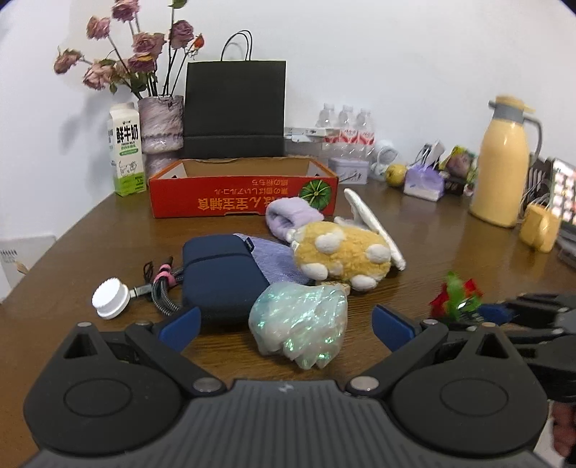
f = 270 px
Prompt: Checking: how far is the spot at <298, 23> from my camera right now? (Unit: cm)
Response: About 60.5 cm.

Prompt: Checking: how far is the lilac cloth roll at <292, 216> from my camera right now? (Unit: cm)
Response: About 34.2 cm.

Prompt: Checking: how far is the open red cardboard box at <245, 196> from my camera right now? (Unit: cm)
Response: About 43.4 cm.

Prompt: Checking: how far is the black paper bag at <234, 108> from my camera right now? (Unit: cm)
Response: About 59.6 cm.

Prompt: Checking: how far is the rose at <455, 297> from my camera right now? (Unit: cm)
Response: About 16.5 cm.

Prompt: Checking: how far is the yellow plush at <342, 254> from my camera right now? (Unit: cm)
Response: About 24.7 cm.

